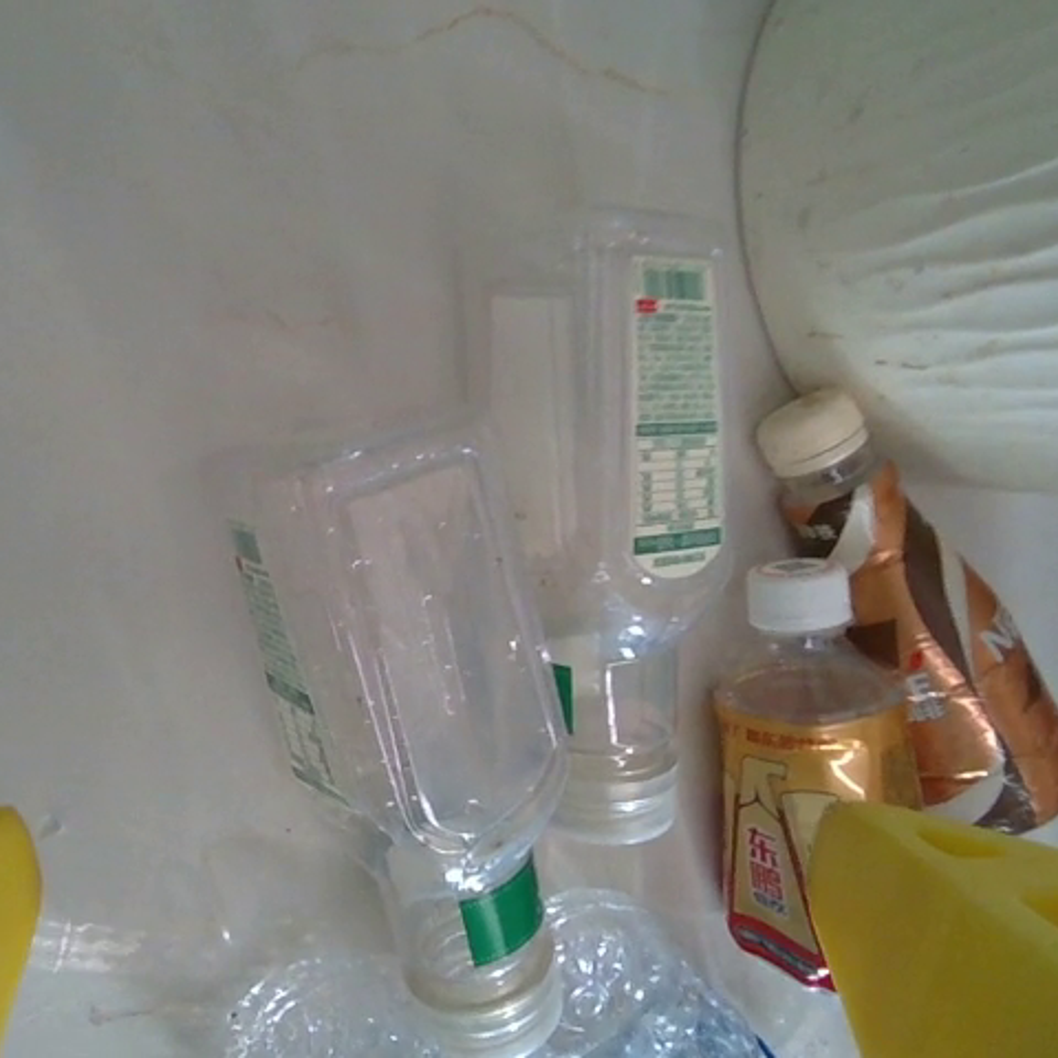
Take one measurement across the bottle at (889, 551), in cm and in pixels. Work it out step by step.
Actual size ≈ 16.5 cm
Edges: (811, 394), (1028, 828)
Size in pixels = √((1028 − 811)² + (828 − 394)²) = 485 px
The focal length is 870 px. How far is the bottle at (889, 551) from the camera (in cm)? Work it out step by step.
Depth = focal length × actual size ÷ size in pixels = 870 × 16.5 ÷ 485 = 29.6 cm
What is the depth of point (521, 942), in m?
0.21
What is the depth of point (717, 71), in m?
0.29
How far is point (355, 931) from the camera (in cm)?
24.2
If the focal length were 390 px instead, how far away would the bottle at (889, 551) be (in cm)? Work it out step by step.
Depth = focal length × actual size ÷ size in pixels = 390 × 16.5 ÷ 485 = 13.3 cm
